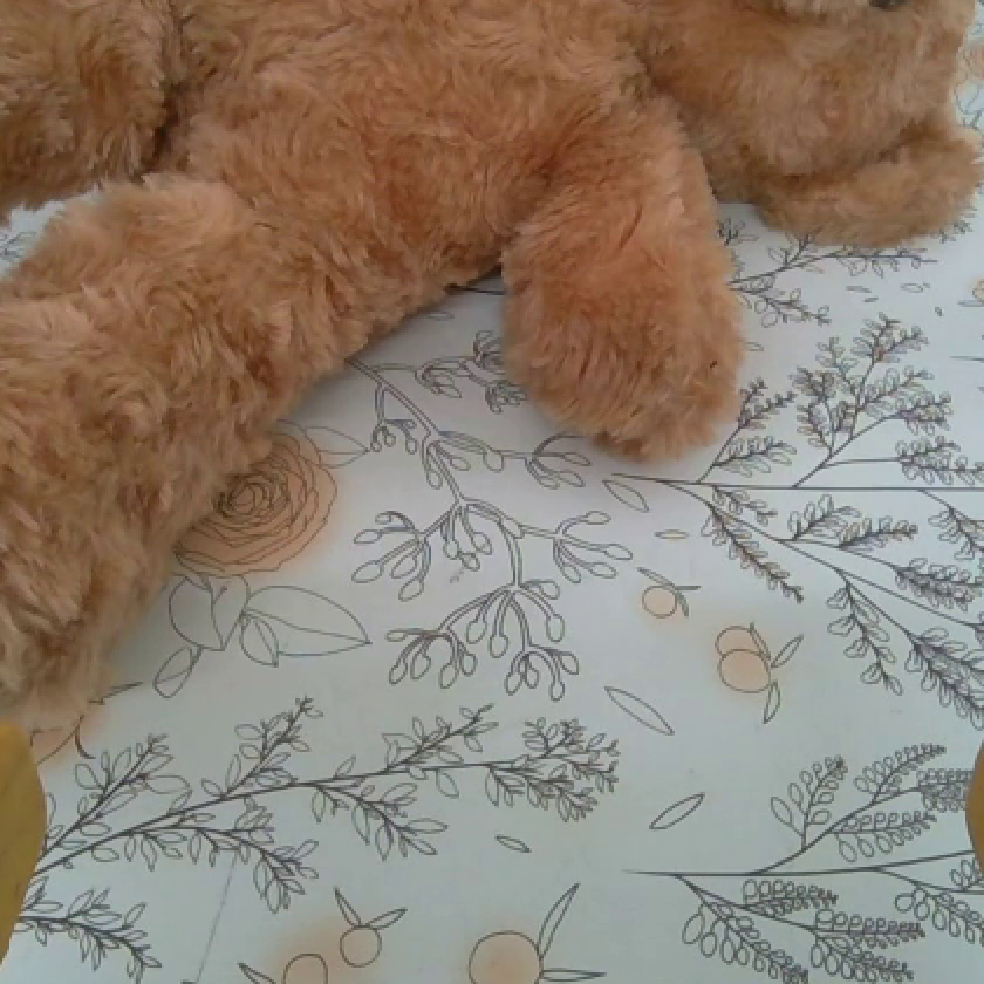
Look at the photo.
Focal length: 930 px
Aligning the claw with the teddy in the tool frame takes 3.5cm to the left and 5.1cm up.
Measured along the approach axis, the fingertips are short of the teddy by 12.5cm.
